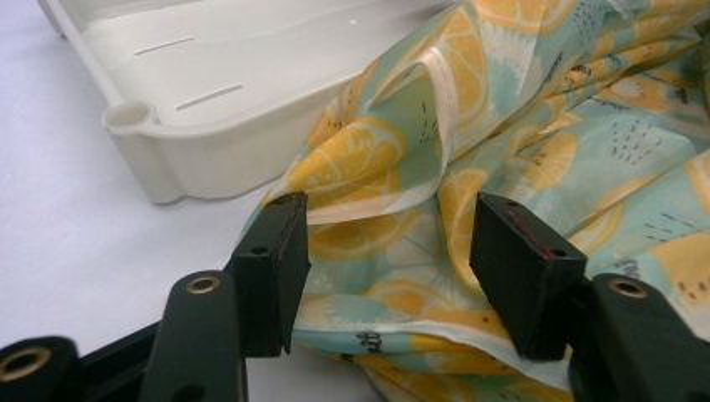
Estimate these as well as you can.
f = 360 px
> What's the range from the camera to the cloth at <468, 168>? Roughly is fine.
13 centimetres.
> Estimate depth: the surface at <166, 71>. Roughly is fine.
20 centimetres.
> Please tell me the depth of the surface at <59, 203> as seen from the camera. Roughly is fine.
14 centimetres.
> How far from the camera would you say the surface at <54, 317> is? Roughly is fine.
11 centimetres.
